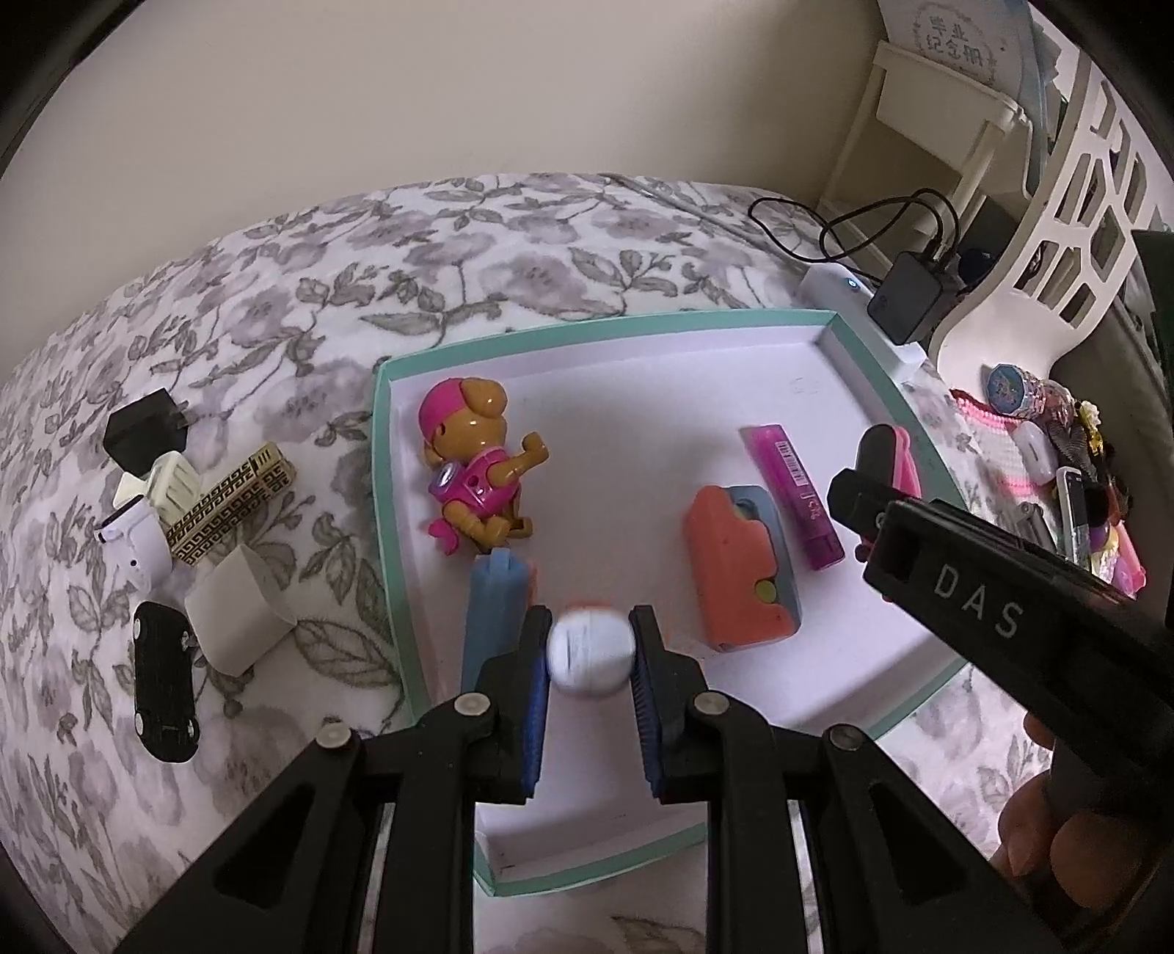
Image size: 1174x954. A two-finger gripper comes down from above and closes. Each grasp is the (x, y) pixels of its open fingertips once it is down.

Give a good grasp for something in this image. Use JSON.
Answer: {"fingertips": [[669, 580], [793, 564]]}

